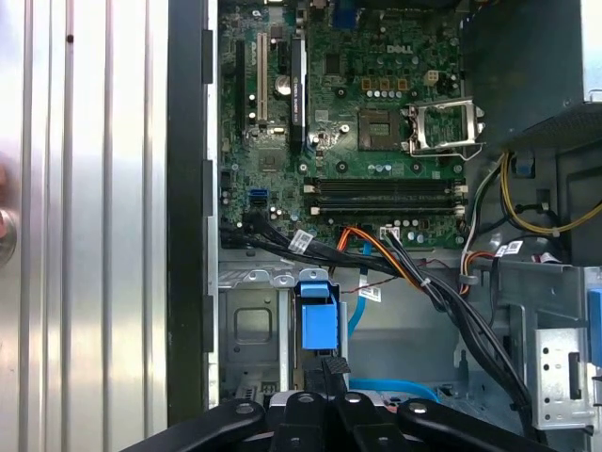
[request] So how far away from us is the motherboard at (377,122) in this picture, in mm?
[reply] Roughly 372 mm.
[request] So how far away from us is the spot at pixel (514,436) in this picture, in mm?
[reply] Roughly 97 mm.
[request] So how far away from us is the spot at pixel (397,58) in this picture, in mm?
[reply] Roughly 370 mm.
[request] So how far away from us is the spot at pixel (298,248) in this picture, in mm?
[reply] Roughly 298 mm.
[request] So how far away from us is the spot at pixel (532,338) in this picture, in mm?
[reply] Roughly 227 mm.
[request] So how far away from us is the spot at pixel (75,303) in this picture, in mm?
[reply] Roughly 366 mm.
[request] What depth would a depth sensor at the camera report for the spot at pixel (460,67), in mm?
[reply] Roughly 380 mm.
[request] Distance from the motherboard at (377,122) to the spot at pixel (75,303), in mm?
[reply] Roughly 350 mm.
